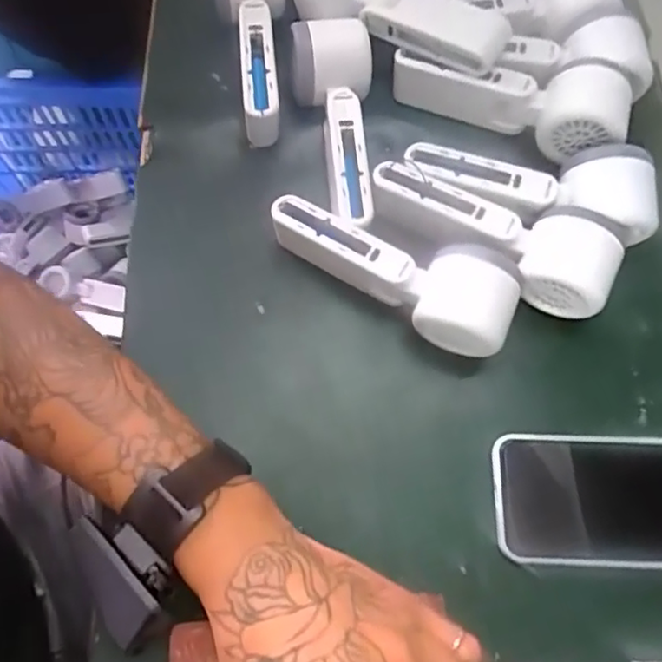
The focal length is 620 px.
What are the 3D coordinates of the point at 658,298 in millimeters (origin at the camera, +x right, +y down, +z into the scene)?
(222, -23, 430)

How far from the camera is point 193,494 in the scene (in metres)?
0.307

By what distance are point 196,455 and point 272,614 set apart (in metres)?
0.086

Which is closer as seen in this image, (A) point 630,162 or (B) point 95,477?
(B) point 95,477

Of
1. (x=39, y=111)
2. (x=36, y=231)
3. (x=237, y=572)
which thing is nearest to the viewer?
(x=237, y=572)

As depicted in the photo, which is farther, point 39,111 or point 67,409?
point 39,111

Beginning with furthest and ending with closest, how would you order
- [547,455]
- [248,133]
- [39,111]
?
[39,111] → [248,133] → [547,455]

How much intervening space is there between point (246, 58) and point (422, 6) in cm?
12.9

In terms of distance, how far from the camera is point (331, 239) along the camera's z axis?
0.396m

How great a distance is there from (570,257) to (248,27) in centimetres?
27.1

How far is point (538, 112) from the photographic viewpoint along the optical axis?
429 millimetres

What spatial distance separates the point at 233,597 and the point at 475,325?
0.197 meters

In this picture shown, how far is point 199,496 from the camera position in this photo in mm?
308

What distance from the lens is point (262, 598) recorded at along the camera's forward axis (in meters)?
0.289

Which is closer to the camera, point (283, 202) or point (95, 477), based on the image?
point (95, 477)

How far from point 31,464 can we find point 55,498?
3.9 cm

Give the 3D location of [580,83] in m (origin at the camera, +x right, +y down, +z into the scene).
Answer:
(0.169, -0.168, 0.421)

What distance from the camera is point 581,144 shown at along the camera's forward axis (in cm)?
42.4

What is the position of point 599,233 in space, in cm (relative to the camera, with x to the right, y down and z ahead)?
(16.3, -5.9, 38.0)

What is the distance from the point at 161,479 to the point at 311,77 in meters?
0.301

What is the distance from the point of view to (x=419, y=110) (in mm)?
468

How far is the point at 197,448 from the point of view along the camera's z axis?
12.89 inches

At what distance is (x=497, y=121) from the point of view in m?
0.446
